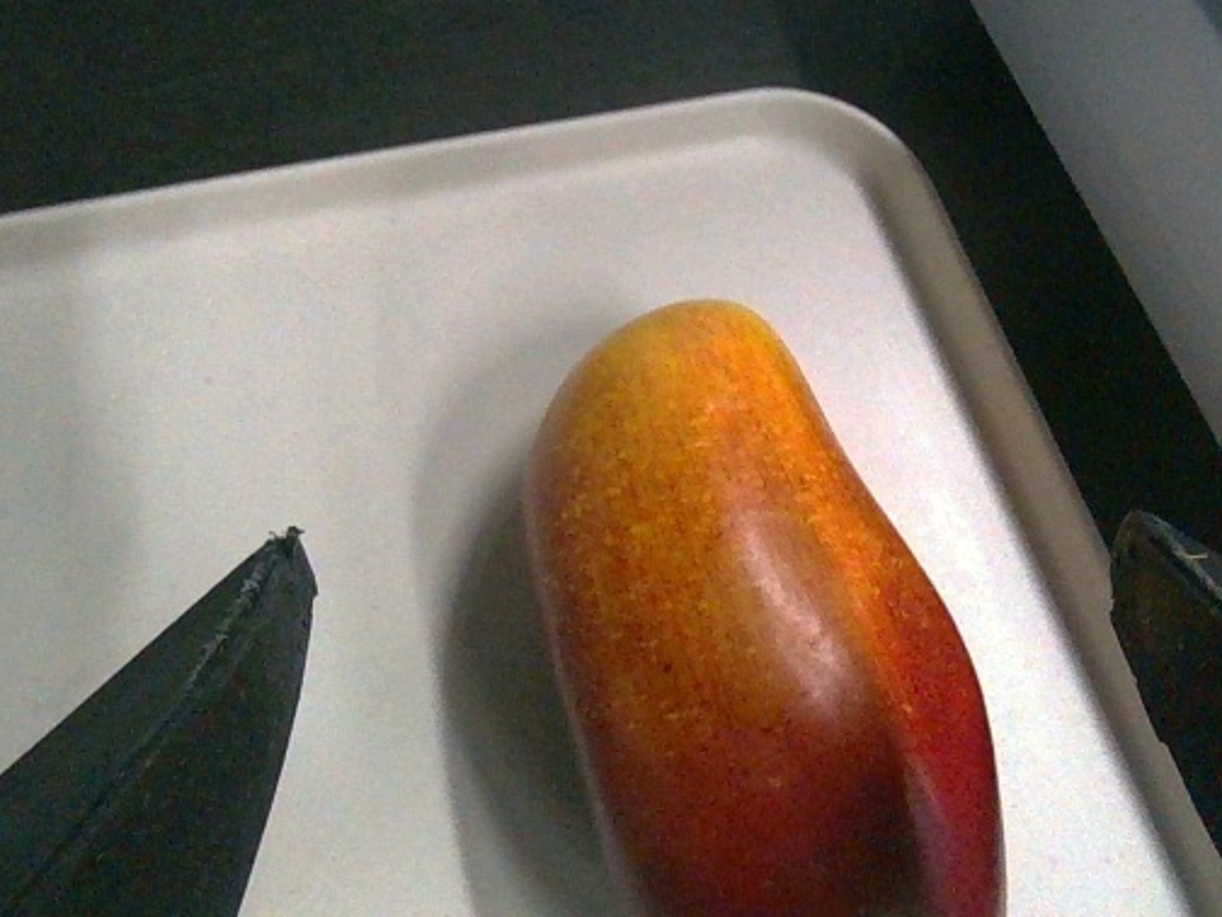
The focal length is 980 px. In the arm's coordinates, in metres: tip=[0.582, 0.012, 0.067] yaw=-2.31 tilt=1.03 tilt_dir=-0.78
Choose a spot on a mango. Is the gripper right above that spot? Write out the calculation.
Mango: pixel (757, 629)
Where the gripper would land: (680, 637)
Error right in the image ≈ 0.011 m
Error up in the image ≈ 0.000 m
Image right, in the arm's axes = (cos(yaw), sin(yaw)) = (cos(-2.31), sin(-2.31)) = (-0.674, -0.739)
Image up, in the arm's axes = (-sin(yaw), cos(yaw)) = (0.739, -0.674)
Move = error right * image right + error up * image up = 0.011 * (-0.674, -0.739) + 0.000 * (0.739, -0.674) = (-0.007, -0.008) m
New position = tip + move = (0.582, 0.012) + (-0.007, -0.008) = (0.575, 0.004) m
Length of the move = sqrt((-0.007)^2 + (-0.008)^2) = 0.011 m
Lined up (within 0.02 m)? 0.011 < 0.02, so yes
